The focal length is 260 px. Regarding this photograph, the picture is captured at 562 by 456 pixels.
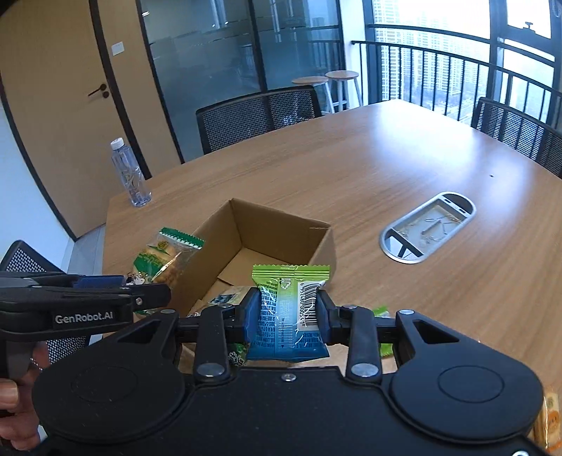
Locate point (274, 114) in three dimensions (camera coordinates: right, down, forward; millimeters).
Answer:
(-49, -441, 916)

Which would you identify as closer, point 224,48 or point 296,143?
point 296,143

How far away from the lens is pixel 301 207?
1.659ft

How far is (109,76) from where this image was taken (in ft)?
4.252

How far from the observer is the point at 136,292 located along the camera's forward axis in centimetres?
15.5

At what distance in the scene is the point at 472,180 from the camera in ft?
1.665

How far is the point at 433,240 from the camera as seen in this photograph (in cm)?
39.9

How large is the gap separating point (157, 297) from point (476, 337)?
37.1 centimetres

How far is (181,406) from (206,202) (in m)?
0.550

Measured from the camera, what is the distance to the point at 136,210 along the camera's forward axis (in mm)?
583

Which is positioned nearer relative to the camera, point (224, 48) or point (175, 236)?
point (175, 236)

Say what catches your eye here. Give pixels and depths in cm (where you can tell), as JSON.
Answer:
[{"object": "water bottle", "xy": [131, 172]}, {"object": "green-and-blue barcode snack pouch", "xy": [290, 309], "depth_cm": 13.5}, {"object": "silver cable grommet", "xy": [427, 227]}]

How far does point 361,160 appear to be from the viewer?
61.2 cm

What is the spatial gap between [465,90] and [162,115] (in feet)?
7.194

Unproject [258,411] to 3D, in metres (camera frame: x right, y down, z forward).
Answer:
(-0.006, 0.037, 0.044)

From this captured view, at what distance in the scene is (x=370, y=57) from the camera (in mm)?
1914

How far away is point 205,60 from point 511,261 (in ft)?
6.962

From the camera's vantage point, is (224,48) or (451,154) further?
(224,48)
